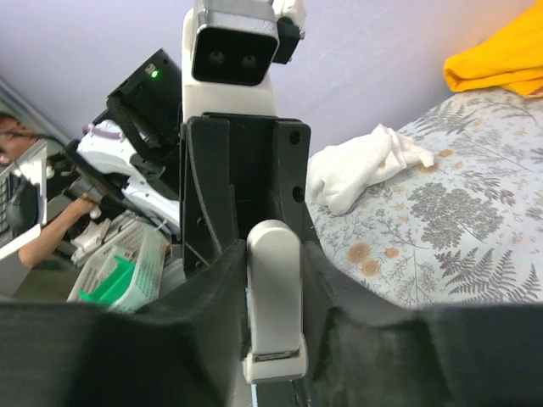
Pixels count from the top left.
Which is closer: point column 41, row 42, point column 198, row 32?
That would be point column 198, row 32.

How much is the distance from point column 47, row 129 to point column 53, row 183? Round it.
They're about 0.12 meters apart.

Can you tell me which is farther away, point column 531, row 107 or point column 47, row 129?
Point column 47, row 129 is further away.

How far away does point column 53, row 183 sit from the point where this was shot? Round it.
About 0.71 meters.

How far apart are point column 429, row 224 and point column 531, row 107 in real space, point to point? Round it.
approx 0.27 meters

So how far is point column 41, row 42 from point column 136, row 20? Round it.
Straight line: 0.18 meters.

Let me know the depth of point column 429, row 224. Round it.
I'd estimate 0.50 meters.

